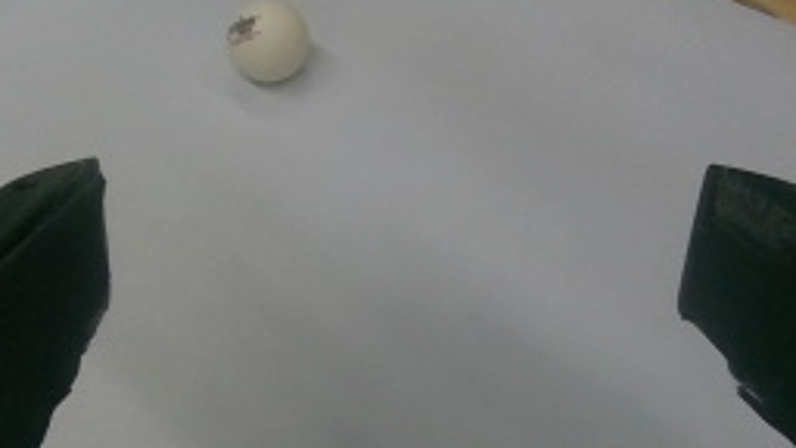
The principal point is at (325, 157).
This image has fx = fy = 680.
Output the position of the ball relative to the camera: x, y, z in centimeters, axes x right, y down, z forward.
Answer: -2.6, -5.5, 31.1
